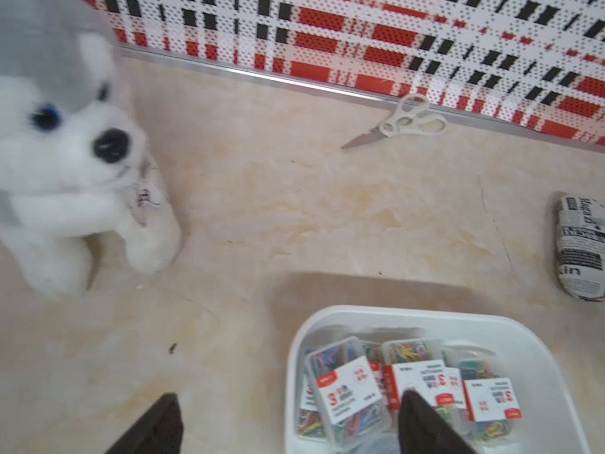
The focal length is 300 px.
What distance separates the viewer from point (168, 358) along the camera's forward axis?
0.265 metres

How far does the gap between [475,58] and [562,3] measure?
10.7 centimetres

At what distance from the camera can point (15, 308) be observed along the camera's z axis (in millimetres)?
257

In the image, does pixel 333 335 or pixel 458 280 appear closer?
pixel 333 335

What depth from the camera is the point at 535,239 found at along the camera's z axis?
1.410 ft

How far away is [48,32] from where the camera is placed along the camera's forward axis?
0.138 metres

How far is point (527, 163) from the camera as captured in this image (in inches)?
19.87

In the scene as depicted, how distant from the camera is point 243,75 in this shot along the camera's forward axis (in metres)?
0.464

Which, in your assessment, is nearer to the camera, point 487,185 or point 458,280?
point 458,280

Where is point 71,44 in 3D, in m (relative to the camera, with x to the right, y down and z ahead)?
(-0.116, -0.085, 0.146)

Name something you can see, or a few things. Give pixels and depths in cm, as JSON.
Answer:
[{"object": "printed cylinder", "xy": [585, 246], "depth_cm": 39.8}]

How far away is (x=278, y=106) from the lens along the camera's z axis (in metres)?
0.448

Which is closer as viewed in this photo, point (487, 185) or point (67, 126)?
point (67, 126)

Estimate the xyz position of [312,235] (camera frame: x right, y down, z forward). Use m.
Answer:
(0.011, 0.010, 0.358)

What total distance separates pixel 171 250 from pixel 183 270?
0.088 feet

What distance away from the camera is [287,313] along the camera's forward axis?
0.308 meters

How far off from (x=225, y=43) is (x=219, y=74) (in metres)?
0.070

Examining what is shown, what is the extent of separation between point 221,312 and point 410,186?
29.8cm
